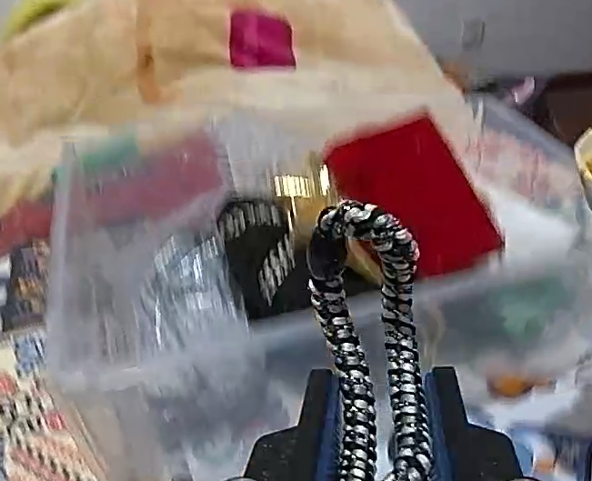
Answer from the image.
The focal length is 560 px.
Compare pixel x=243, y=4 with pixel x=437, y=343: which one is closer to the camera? pixel x=437, y=343
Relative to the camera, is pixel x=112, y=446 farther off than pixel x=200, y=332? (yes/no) No.
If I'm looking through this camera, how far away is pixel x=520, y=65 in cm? 182.9
